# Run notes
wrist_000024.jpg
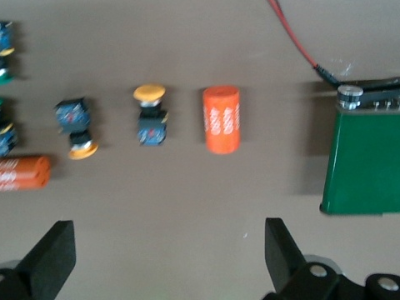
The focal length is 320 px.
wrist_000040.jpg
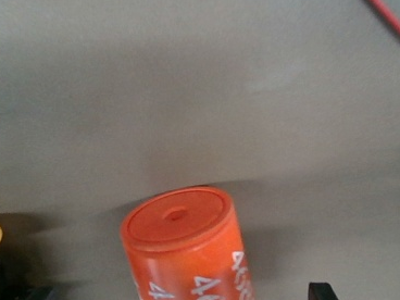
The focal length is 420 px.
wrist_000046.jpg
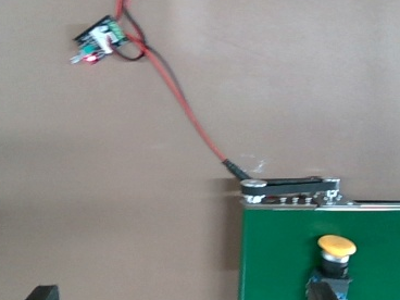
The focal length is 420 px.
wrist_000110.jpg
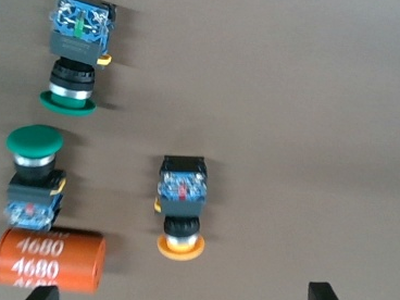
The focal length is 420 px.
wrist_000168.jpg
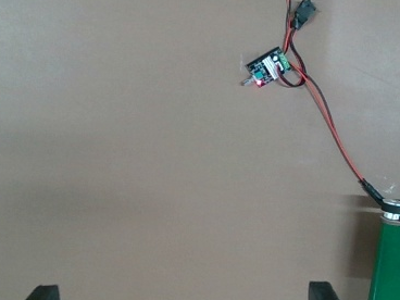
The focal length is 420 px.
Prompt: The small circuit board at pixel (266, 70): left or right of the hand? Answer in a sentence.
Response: In the photo, the small circuit board at pixel (266, 70) is found to the right of the gripper.

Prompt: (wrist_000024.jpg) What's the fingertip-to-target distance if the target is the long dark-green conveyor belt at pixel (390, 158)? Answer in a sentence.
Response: Measured at the fingertips, my distance to the long dark-green conveyor belt at pixel (390, 158) is 35.5 cm.

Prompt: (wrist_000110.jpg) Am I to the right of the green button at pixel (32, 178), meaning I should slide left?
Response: Yes.

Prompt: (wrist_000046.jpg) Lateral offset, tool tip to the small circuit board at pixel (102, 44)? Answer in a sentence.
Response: Taken left-right from the claw, the small circuit board at pixel (102, 44) is located 11.3 cm to the left.

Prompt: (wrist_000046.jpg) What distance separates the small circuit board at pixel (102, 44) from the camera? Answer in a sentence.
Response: Relative to the camera, the small circuit board at pixel (102, 44) sits at a depth of 46.8 cm.

